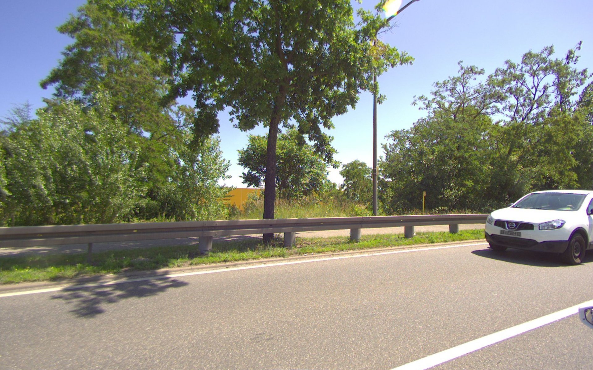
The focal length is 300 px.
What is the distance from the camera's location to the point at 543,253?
727 cm

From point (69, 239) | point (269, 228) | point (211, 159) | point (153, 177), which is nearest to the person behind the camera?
point (69, 239)

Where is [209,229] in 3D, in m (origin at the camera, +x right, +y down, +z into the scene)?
(-1.79, 0.81, 6.07)

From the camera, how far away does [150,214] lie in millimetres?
13999

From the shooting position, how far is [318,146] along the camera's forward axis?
9.59 m

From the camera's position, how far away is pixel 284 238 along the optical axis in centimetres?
717

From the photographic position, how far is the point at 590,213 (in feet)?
22.9

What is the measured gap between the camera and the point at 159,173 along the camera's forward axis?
17.3 metres

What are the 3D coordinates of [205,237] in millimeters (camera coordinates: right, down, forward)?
(-1905, 980, 6209)

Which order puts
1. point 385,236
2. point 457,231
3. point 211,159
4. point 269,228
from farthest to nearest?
point 211,159 → point 457,231 → point 385,236 → point 269,228

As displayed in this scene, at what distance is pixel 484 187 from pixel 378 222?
13676 mm

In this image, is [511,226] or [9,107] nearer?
[511,226]

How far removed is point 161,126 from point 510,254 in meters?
17.4

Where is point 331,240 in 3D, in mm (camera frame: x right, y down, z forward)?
(854, 1328, 7884)

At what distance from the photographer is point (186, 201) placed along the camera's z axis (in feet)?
45.2

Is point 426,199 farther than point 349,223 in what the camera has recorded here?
Yes

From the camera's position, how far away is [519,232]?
7215 mm

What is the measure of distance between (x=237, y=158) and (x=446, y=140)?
37.5ft

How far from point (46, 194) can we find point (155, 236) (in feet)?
24.0

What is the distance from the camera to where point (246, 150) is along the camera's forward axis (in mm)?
18859

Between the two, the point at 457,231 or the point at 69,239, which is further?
the point at 457,231

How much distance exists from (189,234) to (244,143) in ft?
43.5

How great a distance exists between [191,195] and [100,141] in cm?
404
